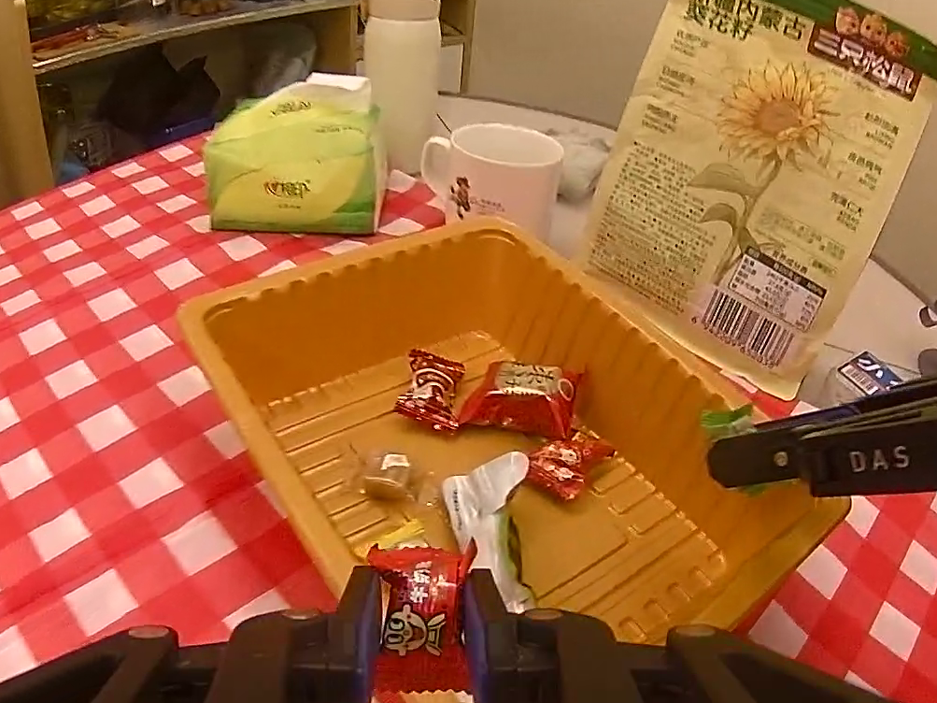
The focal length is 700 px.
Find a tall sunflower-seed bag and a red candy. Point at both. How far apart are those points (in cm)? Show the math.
Tall sunflower-seed bag: at (777, 110), depth ≈ 37.1 cm
Red candy: at (518, 397), depth ≈ 36.1 cm
Gap in the image plane ≈ 25.4 cm
Depth gap = 37.1 - 36.1 = 1.0 cm
Total distance = √(gap in the image plane² + depth gap²) = √(25.4² + 1.0²) = 25.4 cm
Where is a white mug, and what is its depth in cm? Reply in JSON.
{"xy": [487, 169], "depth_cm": 45.8}
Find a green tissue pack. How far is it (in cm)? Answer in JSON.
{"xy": [300, 156], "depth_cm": 48.3}
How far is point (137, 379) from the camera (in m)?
0.397
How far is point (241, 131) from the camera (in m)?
0.489
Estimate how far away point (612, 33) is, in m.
1.085
